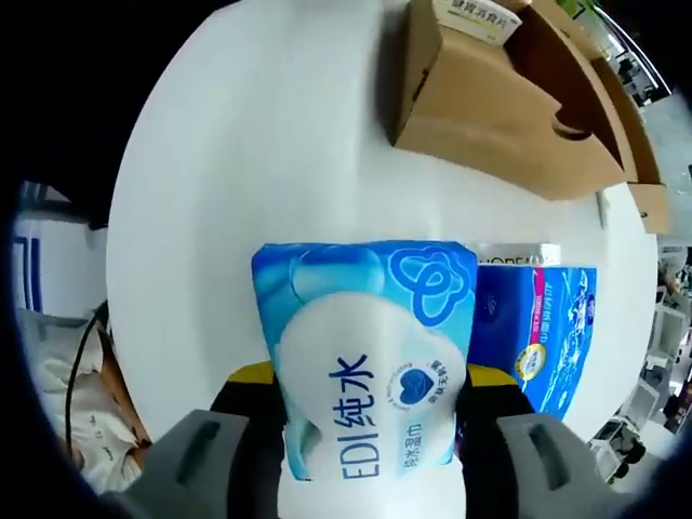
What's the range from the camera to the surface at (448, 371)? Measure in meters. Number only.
0.074
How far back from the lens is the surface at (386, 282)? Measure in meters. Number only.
0.069
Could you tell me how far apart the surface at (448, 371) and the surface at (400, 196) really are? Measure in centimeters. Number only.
10.9
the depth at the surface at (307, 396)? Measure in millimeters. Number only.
69
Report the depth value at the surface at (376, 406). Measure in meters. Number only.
0.069
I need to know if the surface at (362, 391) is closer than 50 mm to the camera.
no
